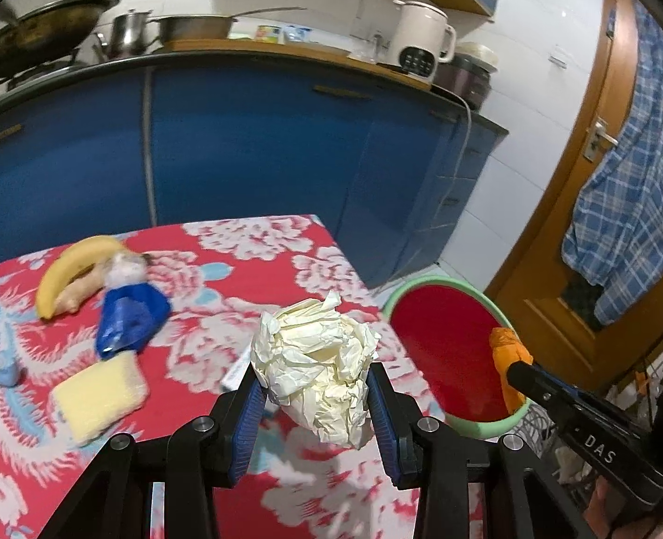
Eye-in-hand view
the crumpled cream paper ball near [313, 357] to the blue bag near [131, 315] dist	20.2 cm
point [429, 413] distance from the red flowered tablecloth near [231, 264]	27.4 cm
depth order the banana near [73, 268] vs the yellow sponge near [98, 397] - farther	the banana
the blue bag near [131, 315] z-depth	20.9 cm
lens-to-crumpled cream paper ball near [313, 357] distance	10.1 cm
